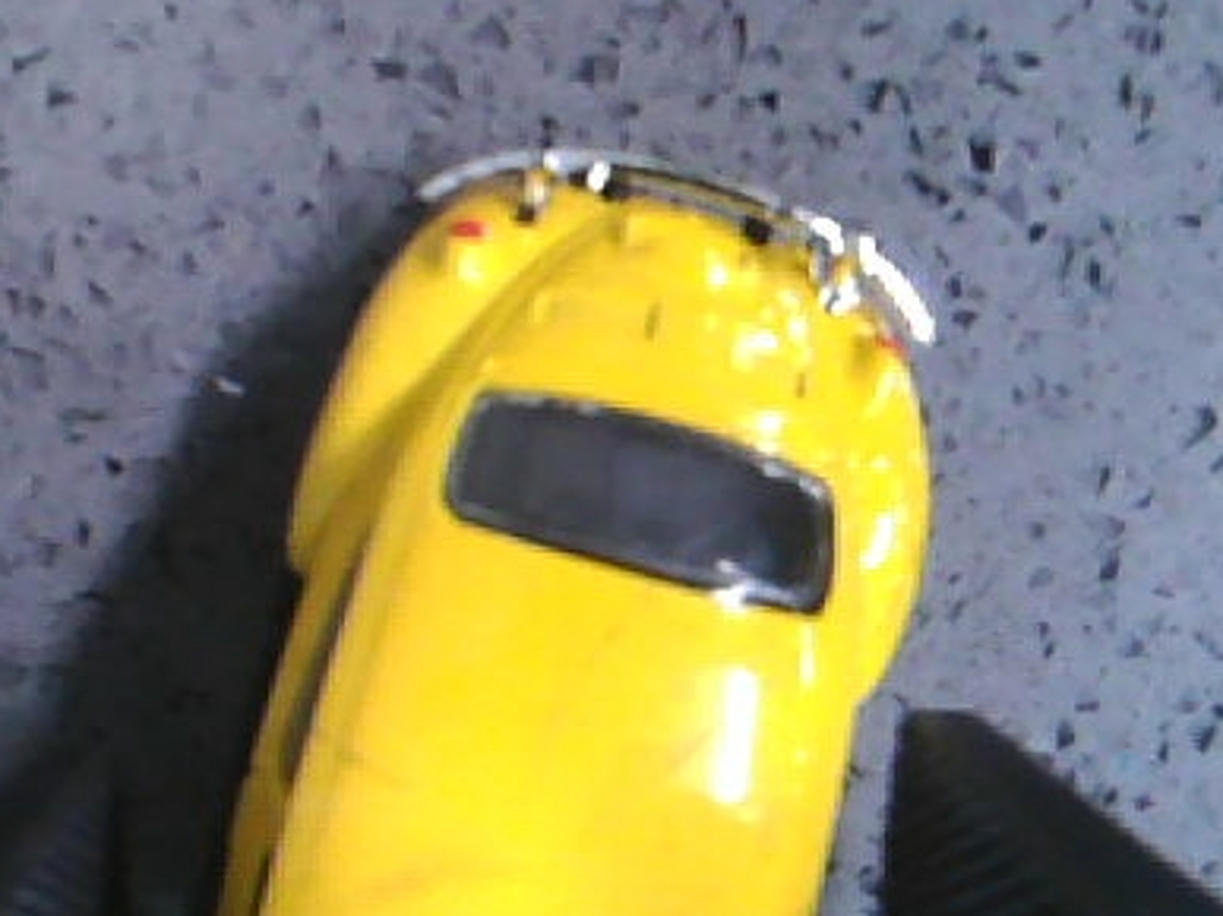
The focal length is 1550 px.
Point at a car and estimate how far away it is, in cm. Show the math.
Position in the image: (611, 513)
Opposite edges: (275, 679), (832, 835)
Apparent size = √((832 - 275)² + (835 - 679)²) = 578 px
Actual size ≈ 3.9 cm
Depth = focal length · actual size / apparent size = 1550 · 3.9 / 578 = 10.5 cm
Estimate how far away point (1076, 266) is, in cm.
13.3
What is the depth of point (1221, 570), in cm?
13.6
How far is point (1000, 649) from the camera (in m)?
0.136
